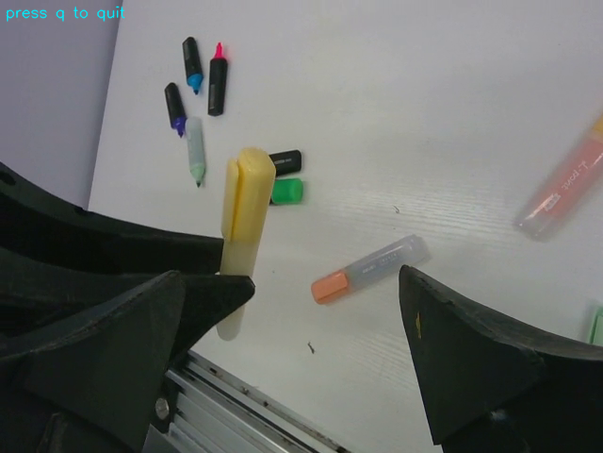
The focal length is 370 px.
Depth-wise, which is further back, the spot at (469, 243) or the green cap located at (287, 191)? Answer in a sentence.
In this photo, of the spot at (469, 243) and the green cap located at (287, 191), the more distant one is the green cap located at (287, 191).

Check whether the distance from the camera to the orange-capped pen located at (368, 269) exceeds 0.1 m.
Yep.

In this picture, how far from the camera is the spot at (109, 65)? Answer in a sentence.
The camera's distance to the spot at (109, 65) comes out to 0.731 m.

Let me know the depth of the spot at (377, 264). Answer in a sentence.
The estimated depth of the spot at (377, 264) from the camera is 0.328 m.

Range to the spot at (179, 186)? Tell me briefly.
The spot at (179, 186) sits 0.541 m from the camera.

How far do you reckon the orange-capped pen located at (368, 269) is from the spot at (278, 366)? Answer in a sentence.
The vector from the orange-capped pen located at (368, 269) to the spot at (278, 366) has a length of 0.155 m.

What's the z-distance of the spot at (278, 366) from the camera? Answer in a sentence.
The distance between the lens and the spot at (278, 366) is 0.399 m.

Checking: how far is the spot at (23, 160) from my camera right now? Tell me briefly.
The spot at (23, 160) is at a depth of 0.643 m.

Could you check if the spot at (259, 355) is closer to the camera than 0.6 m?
Yep.

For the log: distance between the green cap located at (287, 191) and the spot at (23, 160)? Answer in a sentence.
The green cap located at (287, 191) and the spot at (23, 160) are 0.540 m apart.

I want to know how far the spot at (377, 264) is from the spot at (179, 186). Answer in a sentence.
Measured point to point, the spot at (377, 264) and the spot at (179, 186) are 0.338 m apart.

